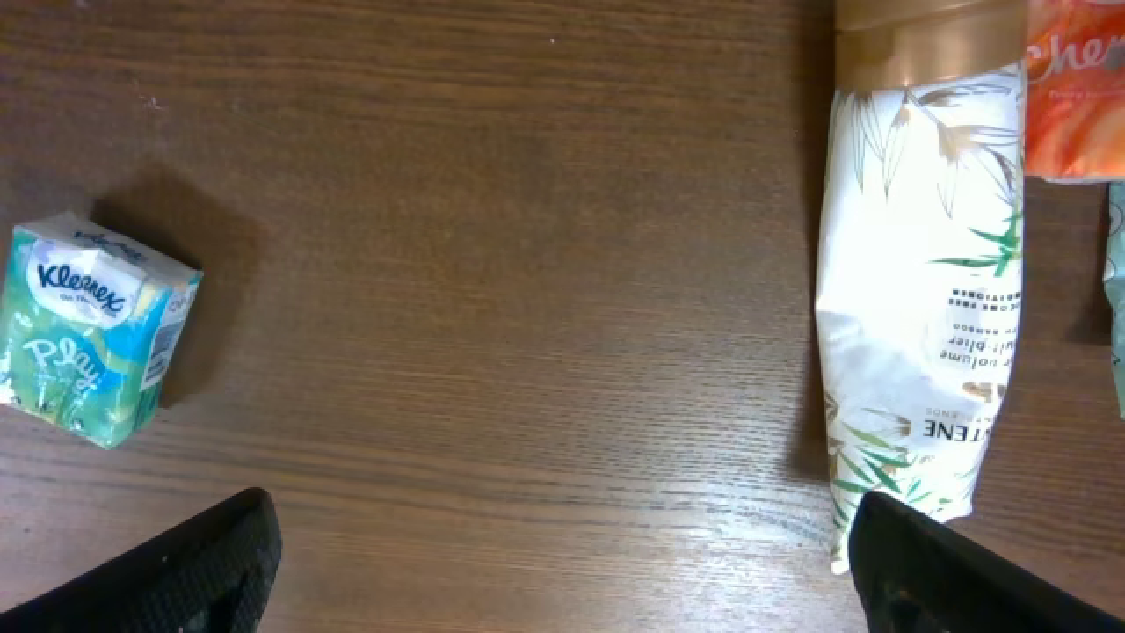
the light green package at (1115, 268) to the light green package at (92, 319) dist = 37.6 cm.
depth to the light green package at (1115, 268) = 21.4 cm.
